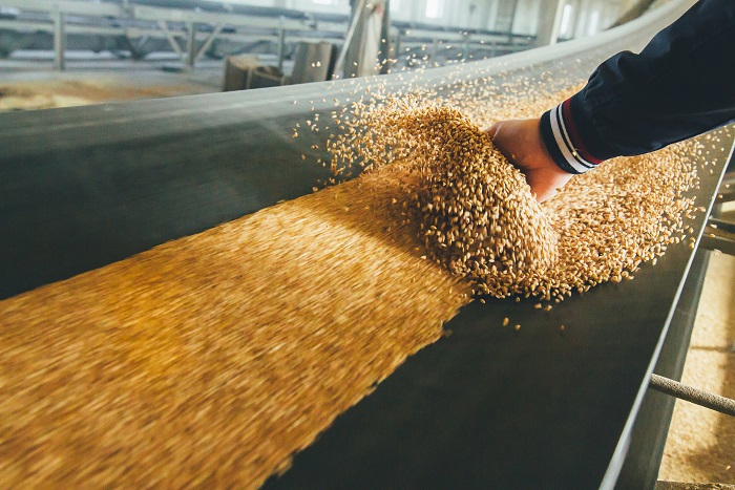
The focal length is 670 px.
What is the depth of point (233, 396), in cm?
54.6
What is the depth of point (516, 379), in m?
0.597
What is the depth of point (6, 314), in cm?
60.5
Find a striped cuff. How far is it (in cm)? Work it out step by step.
Position in the image: (566, 141)
Edges: (549, 110), (583, 172)
Size in pixels = √((583 − 549)² + (172 − 110)²) = 71 px
Real size ≈ 8.0 cm
Distance from the camera = focal length × real size / size in pixels = 670 × 8.0 / 71 = 75.5 cm
